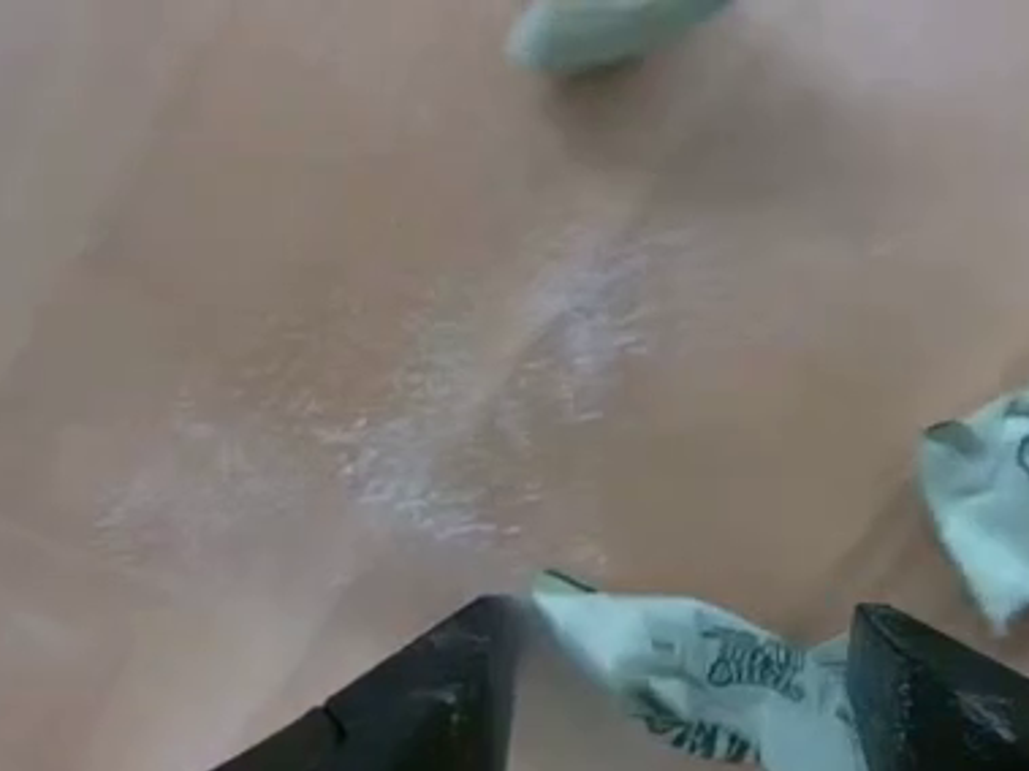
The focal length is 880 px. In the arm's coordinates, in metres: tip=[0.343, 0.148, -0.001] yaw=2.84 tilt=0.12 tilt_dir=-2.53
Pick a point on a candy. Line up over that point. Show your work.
Candy: at (818, 731)
Where the gripper would land: (696, 650)
Gap right in the image ≈ 0.014 m
Gap up in the image ≈ -0.007 m
Image right, in the arm's axes = (cos(yaw), sin(yaw)) = (cos(2.84), sin(2.84)) = (-0.955, 0.297)
Image up, in the arm's axes = (-sin(yaw), cos(yaw)) = (-0.297, -0.955)
Move = gap right × image right + gap up × image up = 0.014 × (-0.955, 0.297) + (-0.007) × (-0.297, -0.955) = (-0.011, 0.011) m
New position = tip + move = (0.343, 0.148) + (-0.011, 0.011) = (0.332, 0.159) m
Length of the move = √((-0.011)² + 0.011²) = 0.016 m
Already lined up (within 0.02 m)? 0.016 < 0.02, so yes
